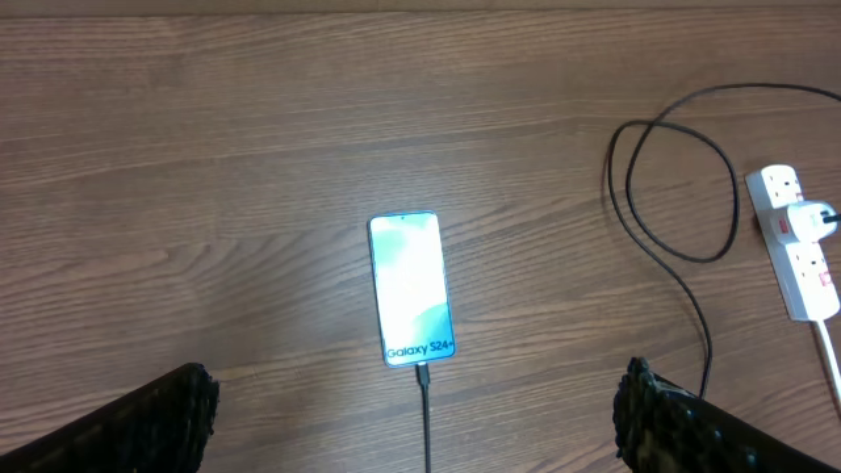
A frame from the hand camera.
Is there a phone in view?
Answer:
yes
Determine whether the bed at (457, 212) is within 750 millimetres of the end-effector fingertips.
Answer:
No bed in view, so I can't say.
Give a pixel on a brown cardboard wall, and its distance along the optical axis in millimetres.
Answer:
I can't see the brown cardboard wall here.
